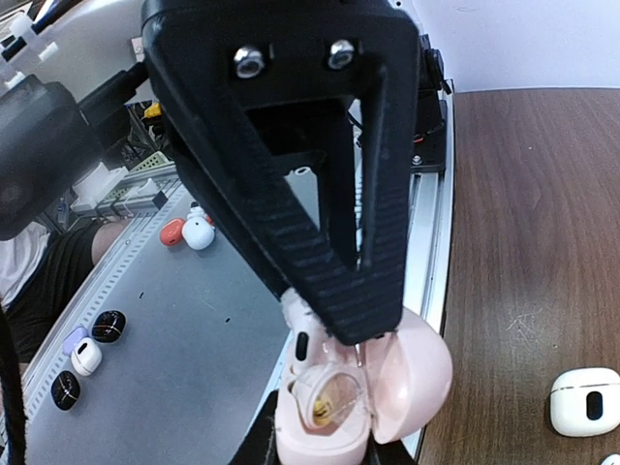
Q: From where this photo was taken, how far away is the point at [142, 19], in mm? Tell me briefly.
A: 52 mm or so.
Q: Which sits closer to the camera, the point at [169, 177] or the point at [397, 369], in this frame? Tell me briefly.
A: The point at [397, 369].
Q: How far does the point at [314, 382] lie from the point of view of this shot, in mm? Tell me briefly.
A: Looks like 68 mm.
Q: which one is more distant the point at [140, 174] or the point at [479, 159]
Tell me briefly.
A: Farther: the point at [140, 174]
